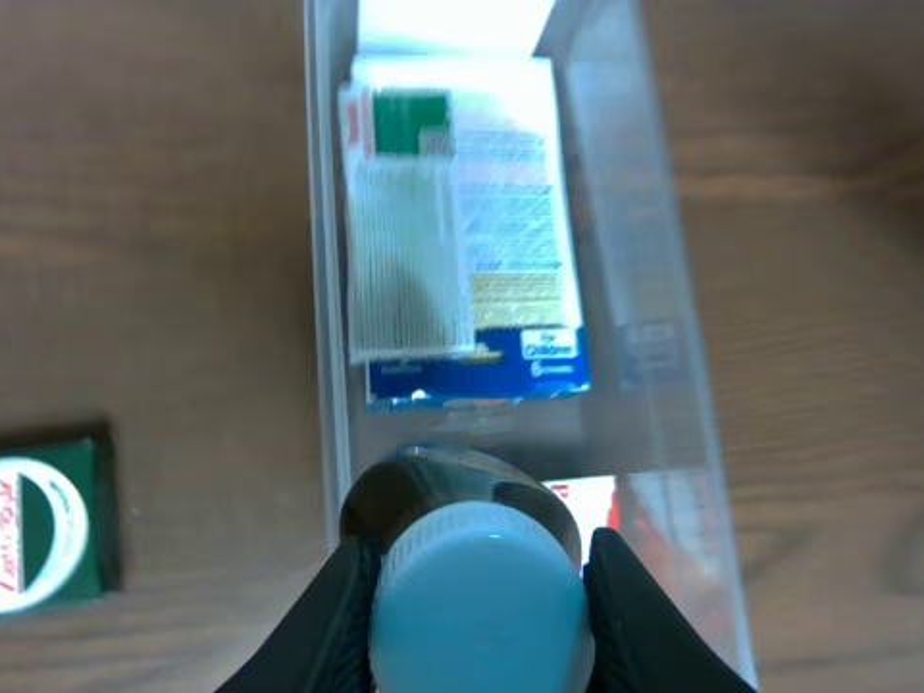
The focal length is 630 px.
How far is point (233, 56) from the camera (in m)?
0.323
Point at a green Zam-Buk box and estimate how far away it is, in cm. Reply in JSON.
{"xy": [20, 555], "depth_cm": 23.7}
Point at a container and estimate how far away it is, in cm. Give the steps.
Location: (618, 441)
Edge pixels: (317, 353), (700, 332)
Size in pixels = sqrt((700 - 317)^2 + (353 - 332)^2) = 384 px
Real size ≈ 20.0 cm
Depth = focal length * real size / size in pixels = 630 * 20.0 / 384 = 32.8 cm
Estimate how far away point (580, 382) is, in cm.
28.2
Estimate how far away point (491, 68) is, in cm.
30.6
